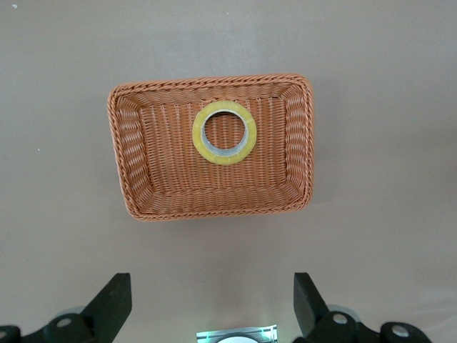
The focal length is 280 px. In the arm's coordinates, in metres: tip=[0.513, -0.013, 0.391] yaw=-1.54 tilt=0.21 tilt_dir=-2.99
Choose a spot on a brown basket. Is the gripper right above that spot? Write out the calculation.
Brown basket: pixel (168, 182)
Where the gripper would land: (219, 152)
Error right in the picture ≈ -0.104 m
Error up in the picture ≈ -0.065 m
Picture right, in the arm's axes = (cos(yaw), sin(yaw)) = (cos(-1.54), sin(-1.54)) = (0.031, -1.000)
Picture up, in the arm's axes = (-sin(yaw), cos(yaw)) = (1.000, 0.031)
Move = error right × picture right + error up × picture up = -0.104 × (0.031, -1.000) + (-0.065) × (1.000, 0.031) = (-0.068, 0.102) m
New position = tip + move = (0.513, -0.013) + (-0.068, 0.102) = (0.445, 0.089) m
Distance to move = √((-0.068)² + 0.102²) = 0.123 m
Lined up (within 0.02 m)? 0.123 ≥ 0.02, so no
